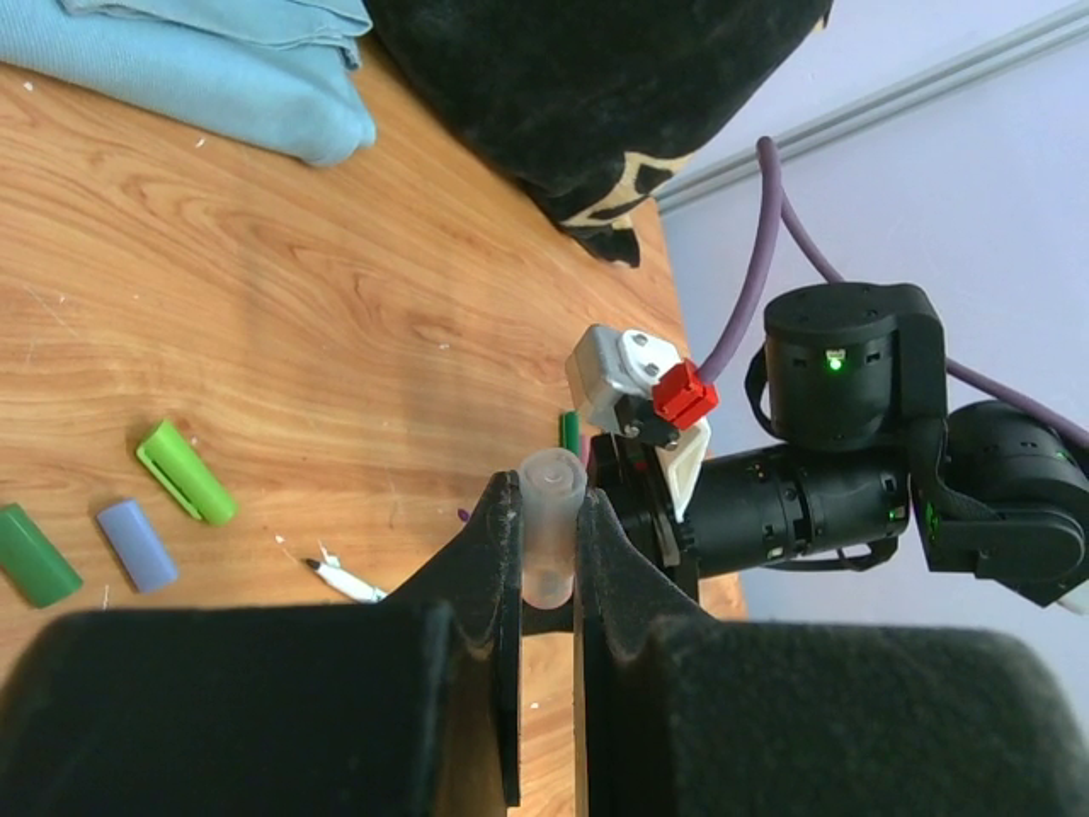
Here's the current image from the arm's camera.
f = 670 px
The physical length of the green pen at pixel x=172, y=460 comes to roughly 40mm.
The estimated width of the green pen at pixel x=172, y=460 is 14mm.
